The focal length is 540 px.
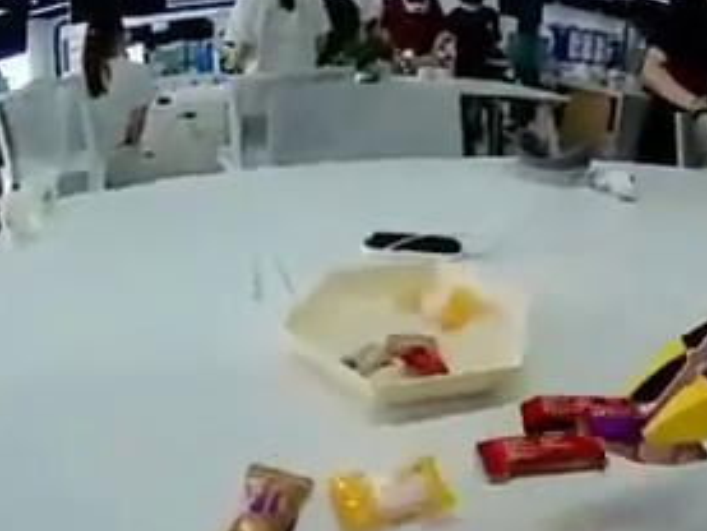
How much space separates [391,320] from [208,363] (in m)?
0.17

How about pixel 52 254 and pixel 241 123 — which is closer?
pixel 52 254

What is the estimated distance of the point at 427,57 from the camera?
403.4cm

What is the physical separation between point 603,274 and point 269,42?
2.22 meters

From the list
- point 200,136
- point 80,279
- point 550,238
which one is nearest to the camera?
point 80,279

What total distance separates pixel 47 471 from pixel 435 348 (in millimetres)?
333

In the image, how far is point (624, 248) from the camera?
70.2 centimetres

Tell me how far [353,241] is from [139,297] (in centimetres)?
28.3

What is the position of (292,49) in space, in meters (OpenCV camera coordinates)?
(-0.315, -1.059, 2.486)

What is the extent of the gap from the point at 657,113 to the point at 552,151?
0.75m

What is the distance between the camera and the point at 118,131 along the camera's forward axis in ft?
6.71

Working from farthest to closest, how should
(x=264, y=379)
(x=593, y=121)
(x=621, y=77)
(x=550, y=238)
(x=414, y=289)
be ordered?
(x=621, y=77) > (x=593, y=121) > (x=550, y=238) > (x=414, y=289) > (x=264, y=379)

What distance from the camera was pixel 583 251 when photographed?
68.7 cm

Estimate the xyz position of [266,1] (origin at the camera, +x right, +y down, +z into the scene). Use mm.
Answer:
(-436, -1274, 2349)

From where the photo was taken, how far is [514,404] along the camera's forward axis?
0.40m

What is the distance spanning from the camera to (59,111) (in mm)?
1902

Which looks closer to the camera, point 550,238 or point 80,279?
point 80,279

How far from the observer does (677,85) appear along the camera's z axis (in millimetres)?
1360

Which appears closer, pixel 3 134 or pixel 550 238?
pixel 550 238

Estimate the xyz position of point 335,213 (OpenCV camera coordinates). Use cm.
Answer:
(-2.8, -8.0, 81.8)

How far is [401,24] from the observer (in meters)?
3.97

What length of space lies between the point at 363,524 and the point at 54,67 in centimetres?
692.0

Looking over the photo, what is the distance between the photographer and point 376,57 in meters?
3.27
